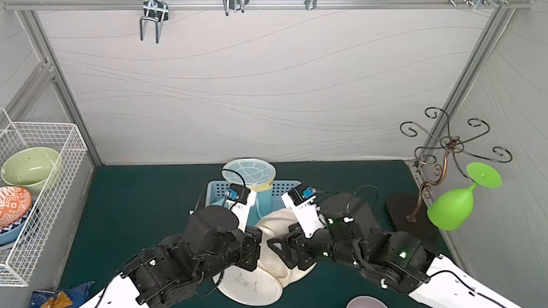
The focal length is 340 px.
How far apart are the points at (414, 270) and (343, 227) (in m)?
0.111
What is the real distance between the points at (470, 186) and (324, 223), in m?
0.472
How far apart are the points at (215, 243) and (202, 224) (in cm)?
3.5
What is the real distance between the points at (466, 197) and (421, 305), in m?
0.442
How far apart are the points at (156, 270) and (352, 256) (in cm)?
30.0
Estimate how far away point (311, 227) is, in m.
0.612
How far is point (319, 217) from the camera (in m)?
0.523
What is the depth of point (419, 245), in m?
0.497
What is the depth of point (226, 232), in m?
0.489
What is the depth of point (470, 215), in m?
0.821
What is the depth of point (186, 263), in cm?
50.3
